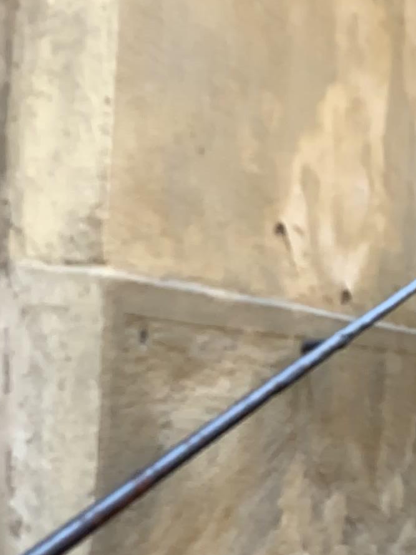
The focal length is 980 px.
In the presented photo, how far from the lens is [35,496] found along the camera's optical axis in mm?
1303

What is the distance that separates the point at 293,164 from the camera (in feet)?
6.38

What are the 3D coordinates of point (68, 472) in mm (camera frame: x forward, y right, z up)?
(1280, -183, -257)

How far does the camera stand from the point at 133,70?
4.68ft

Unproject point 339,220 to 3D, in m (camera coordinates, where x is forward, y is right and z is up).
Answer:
(2.18, 0.29, 0.13)

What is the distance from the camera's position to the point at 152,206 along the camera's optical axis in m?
1.46

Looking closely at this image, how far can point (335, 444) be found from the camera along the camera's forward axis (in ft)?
6.80

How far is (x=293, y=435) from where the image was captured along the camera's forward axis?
1874 mm

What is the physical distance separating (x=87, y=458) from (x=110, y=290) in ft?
0.74

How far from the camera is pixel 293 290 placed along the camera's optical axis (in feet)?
6.32

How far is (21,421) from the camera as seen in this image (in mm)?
1321

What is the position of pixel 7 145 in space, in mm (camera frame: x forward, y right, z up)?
(1402, -287, 189)

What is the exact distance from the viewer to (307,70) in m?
2.03
